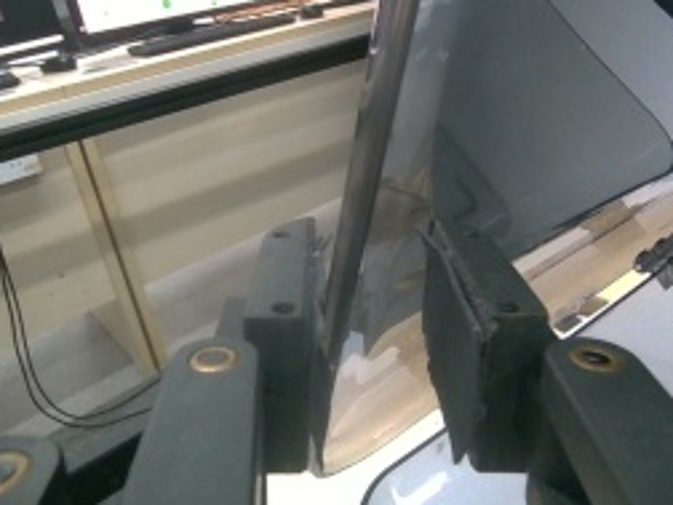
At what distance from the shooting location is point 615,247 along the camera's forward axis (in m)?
0.199

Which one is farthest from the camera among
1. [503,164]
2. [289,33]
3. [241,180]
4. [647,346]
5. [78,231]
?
[241,180]

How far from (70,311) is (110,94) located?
57.3 centimetres

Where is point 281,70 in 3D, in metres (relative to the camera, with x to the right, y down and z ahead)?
(-0.097, -0.319, 1.006)

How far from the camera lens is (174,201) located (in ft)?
4.483

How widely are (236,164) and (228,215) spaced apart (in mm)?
132

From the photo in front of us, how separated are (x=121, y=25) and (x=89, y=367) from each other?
2.915 feet

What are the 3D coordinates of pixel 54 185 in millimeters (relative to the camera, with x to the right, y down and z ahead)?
(-580, -138, 1166)

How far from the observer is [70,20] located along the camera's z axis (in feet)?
4.515

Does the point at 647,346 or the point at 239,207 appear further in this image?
the point at 239,207

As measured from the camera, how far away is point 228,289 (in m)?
1.787

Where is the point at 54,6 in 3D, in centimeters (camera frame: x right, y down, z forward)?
(-68.0, -59.3, 134.9)

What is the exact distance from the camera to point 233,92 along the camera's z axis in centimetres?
96.3

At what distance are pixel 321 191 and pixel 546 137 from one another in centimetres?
147.9

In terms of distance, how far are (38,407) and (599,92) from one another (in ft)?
4.993

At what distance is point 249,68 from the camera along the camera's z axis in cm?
96.7

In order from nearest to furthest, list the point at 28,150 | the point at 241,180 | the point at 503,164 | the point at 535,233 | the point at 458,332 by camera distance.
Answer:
1. the point at 458,332
2. the point at 503,164
3. the point at 535,233
4. the point at 28,150
5. the point at 241,180

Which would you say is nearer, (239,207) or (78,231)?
(78,231)

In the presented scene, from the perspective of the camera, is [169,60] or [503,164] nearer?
[503,164]

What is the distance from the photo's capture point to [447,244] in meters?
0.104

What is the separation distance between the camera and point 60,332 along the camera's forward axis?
5.391 feet

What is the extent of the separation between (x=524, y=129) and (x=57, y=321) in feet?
4.301

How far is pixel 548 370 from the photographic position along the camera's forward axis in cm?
7.3
